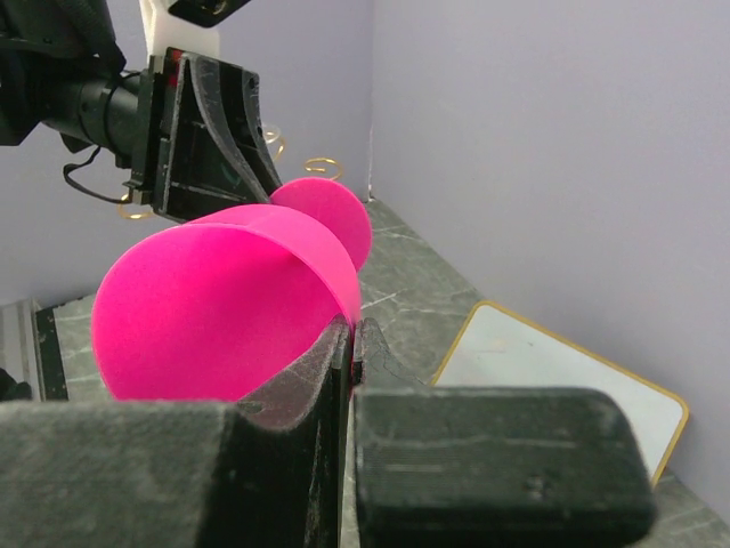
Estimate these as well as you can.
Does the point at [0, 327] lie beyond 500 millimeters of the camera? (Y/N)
Y.

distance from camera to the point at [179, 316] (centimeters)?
16.3 centimeters.

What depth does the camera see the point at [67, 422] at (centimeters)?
3.3 centimeters.

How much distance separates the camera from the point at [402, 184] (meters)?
0.981 meters.

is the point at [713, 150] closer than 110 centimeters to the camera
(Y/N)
Y.

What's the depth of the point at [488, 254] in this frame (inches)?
32.2 inches.

